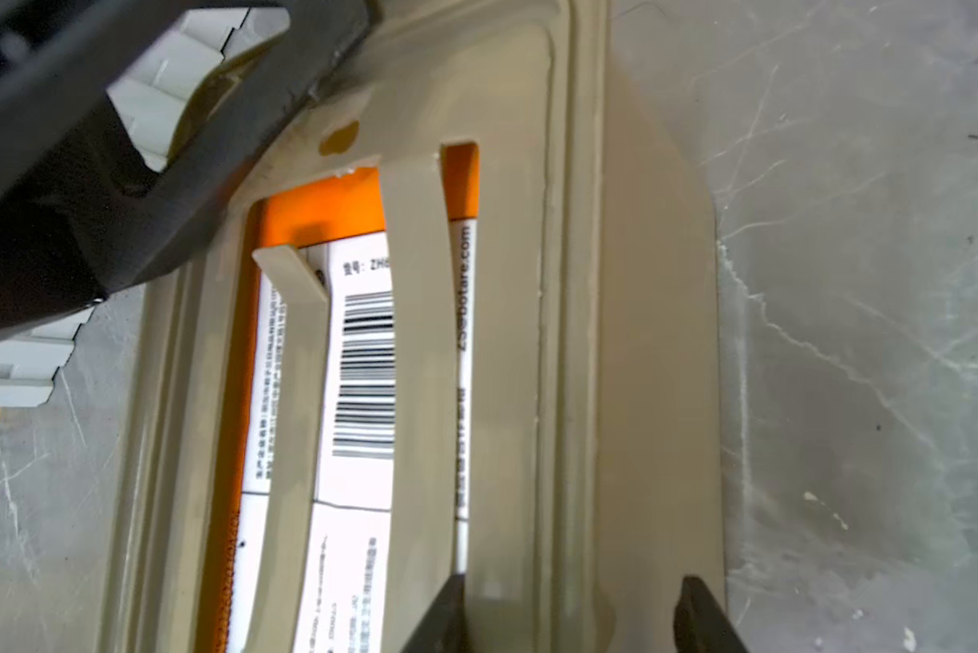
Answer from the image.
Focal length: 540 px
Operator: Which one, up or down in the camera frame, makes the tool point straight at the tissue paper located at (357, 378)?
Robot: Up
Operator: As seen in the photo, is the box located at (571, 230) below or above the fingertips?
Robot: Above
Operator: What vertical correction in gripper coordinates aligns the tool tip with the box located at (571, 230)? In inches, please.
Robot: Up 2.2 inches
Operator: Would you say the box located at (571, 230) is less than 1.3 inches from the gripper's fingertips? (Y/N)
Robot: N
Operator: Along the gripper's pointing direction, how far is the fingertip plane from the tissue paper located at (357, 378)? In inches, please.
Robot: About 1.4 inches
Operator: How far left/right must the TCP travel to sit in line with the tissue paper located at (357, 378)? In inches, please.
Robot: Left 1.9 inches
